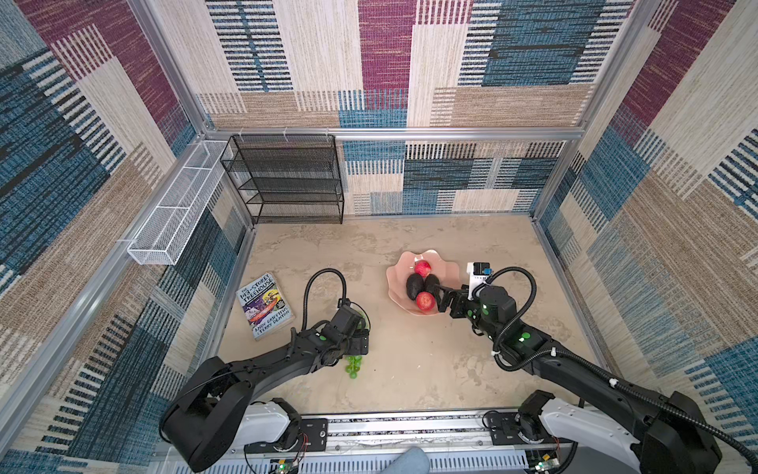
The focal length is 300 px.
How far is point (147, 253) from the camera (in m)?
0.689
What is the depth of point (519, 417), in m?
0.676
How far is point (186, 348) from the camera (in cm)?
86.4
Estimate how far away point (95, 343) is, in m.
0.594
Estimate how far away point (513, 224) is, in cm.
120.9
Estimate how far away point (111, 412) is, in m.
0.626
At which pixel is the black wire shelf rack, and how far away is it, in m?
(282, 179), 1.129 m
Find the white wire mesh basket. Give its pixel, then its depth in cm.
(162, 238), 71.8 cm
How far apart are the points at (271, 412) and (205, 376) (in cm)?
21.3
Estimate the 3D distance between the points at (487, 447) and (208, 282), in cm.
94.3
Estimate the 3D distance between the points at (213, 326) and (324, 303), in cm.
37.6
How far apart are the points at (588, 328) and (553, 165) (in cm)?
57.6
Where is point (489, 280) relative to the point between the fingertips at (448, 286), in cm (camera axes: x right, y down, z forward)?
6.8, -3.2, -12.6
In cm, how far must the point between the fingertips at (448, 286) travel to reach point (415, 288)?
15.5
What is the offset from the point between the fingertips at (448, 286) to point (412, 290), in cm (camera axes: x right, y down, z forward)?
-8.3, 3.3, 14.1
